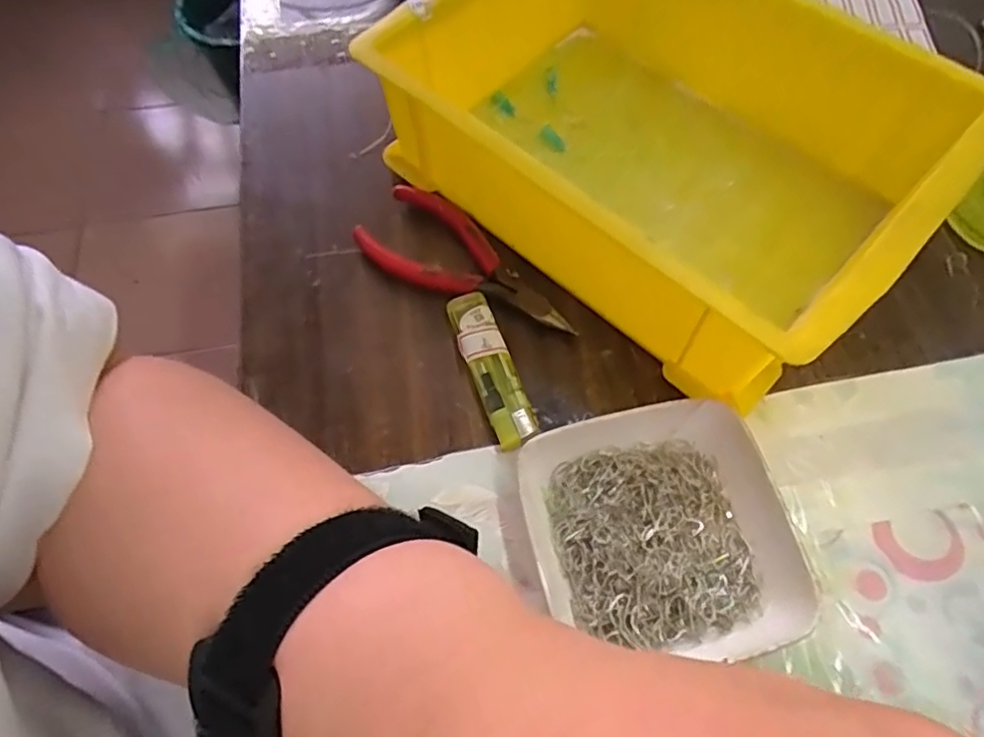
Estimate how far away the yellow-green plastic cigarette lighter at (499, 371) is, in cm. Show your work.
Edge pixels: (458, 296), (521, 445)
Real span across the view ≈ 7.4 cm
Span in pixels = sqrt((521 - 458)^2 + (445 - 296)^2) = 162 px
Focal length ≈ 640 px
Distance = focal length * real span / span in pixels = 640 * 7.4 / 162 = 29.2 cm
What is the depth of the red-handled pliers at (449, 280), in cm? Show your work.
Edge pixels: (357, 245), (559, 313)
Real span across the view ≈ 10.7 cm
Span in pixels = sqrt((559 - 357)^2 + (313 - 245)^2) = 213 px
Distance = focal length * real span / span in pixels = 640 * 10.7 / 213 = 32.2 cm
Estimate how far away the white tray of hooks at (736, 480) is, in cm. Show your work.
Edge pixels: (528, 533), (795, 533)
Real span across the view ≈ 10.6 cm
Span in pixels = 795 - 528 = 267 px
Distance = focal length * real span / span in pixels = 640 * 10.6 / 267 = 25.4 cm
